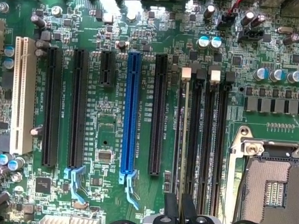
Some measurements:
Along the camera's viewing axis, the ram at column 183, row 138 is 18.4 cm out.
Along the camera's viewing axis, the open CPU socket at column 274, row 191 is 18.6 cm out.
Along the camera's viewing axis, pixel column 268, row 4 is 17.8 cm out.
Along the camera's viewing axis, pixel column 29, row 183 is 19.7 cm out.
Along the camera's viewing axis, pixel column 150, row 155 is 18.7 cm out.
